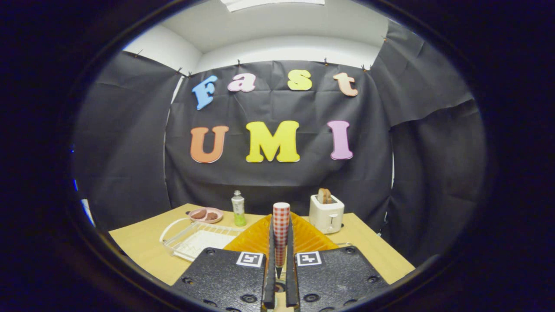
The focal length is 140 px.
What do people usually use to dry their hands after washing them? A towel
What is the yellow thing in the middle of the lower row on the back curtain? It is a big yellow letter M.
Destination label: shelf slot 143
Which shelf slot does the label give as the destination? Slot 143
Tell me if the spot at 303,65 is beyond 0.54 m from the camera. Yep.
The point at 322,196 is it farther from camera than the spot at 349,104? Nope.
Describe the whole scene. A robot gripper holds a red and white checkered object over a light wooden table with several kitchen items on it. Dark cloth hangs around the area, with colorful letters attached to the back. Part of a white wall and ceiling shows above the cloth.
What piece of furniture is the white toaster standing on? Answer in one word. Table
